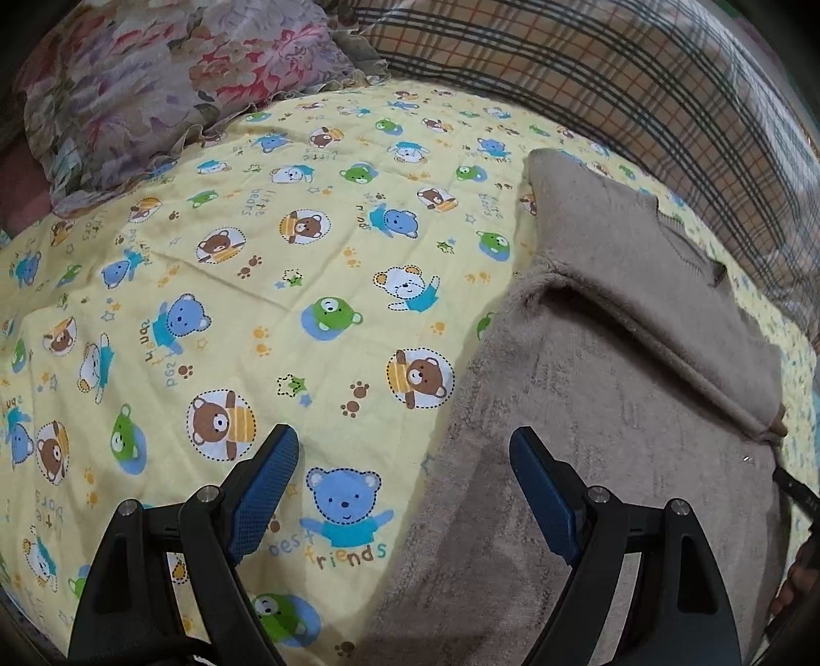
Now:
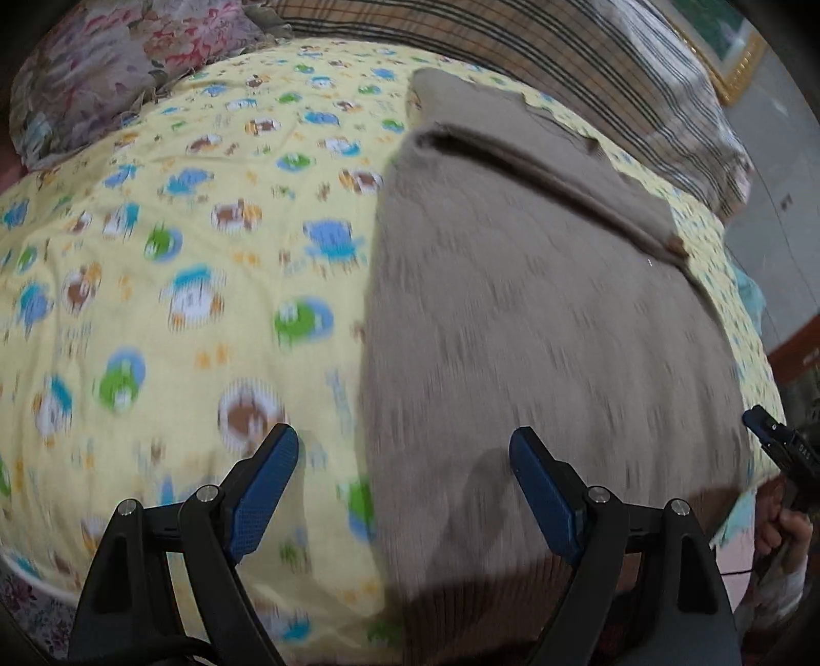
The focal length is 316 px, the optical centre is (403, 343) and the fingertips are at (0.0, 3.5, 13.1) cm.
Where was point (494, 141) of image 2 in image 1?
[626, 305]
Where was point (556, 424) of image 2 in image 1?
out of view
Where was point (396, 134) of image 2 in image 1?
[496, 266]
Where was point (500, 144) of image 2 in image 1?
[636, 312]
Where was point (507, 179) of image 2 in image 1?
[624, 358]
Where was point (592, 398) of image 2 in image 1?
out of view
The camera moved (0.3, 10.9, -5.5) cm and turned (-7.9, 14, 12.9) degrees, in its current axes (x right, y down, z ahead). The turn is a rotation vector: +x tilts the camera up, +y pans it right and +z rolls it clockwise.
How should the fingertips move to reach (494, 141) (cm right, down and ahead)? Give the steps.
Match in image 1: (626, 305)
Lens distortion: too large to triangulate
Depth by eye ~ 23.1 cm
Right of the camera ~ 8.2 cm
Down from the camera ~ -18.0 cm
Offset = (right, down, depth) - fingertips = (8.2, -18.0, 23.1) - (0.0, 3.5, 13.1) = (8.2, -21.5, 10.0) cm
Between the fingers? no
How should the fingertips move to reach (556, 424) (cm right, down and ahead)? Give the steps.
Match in image 1: out of view, so can't triangulate
Depth by eye ~ 13.8 cm
Right of the camera ~ 7.5 cm
Down from the camera ~ 4.0 cm
Offset = (right, down, depth) - fingertips = (7.5, 4.0, 13.8) - (0.0, 3.5, 13.1) = (7.5, 0.5, 0.7) cm
Between the fingers? no
